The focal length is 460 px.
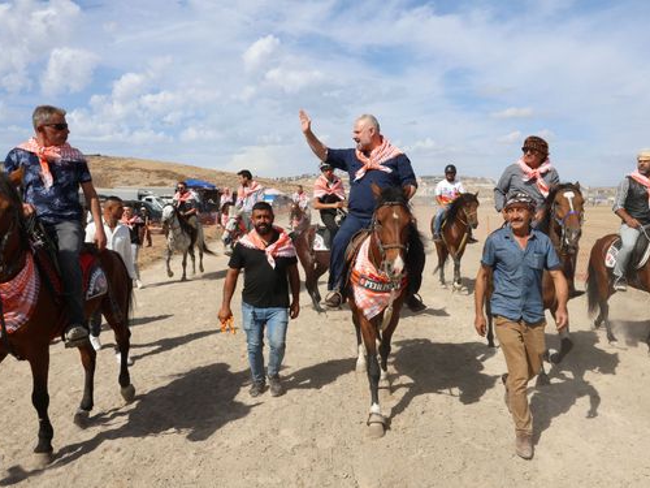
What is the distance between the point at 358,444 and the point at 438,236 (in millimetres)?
8187

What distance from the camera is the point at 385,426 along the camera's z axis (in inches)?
195

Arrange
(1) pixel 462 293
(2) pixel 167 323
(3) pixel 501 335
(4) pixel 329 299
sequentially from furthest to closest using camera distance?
(1) pixel 462 293 → (2) pixel 167 323 → (4) pixel 329 299 → (3) pixel 501 335

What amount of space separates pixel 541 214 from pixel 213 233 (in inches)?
990

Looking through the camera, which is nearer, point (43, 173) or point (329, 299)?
point (43, 173)

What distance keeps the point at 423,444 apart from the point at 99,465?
315 cm

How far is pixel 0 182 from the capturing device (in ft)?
13.3

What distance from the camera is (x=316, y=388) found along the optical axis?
238 inches

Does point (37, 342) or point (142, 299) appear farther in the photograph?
point (142, 299)

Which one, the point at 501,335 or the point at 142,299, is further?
the point at 142,299

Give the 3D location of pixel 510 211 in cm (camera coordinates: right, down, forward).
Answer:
(189, -33, 451)

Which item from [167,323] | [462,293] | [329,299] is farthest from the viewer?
[462,293]

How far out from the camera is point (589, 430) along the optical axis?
470 centimetres

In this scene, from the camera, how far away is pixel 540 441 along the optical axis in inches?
178

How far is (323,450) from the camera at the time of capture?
181 inches

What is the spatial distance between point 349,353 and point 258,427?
2579mm

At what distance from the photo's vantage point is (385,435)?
4.84 meters

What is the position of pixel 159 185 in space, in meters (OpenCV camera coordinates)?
(-23.91, -8.50, 68.42)

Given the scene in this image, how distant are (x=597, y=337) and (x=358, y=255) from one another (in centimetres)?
530

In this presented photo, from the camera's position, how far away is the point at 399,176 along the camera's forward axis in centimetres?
571

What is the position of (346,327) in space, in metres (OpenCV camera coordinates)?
(0.43, 1.61, 8.78)

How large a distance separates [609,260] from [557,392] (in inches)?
125

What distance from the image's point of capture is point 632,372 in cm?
615
